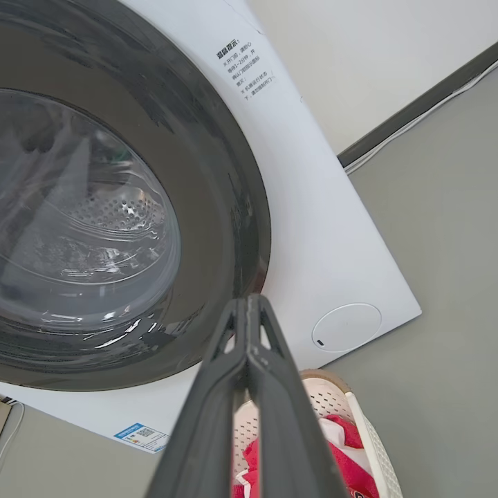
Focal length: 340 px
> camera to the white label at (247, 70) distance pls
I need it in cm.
approx. 31.5 cm
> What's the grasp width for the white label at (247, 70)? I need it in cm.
approx. 3.4 cm
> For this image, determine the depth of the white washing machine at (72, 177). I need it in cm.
approx. 40.2 cm
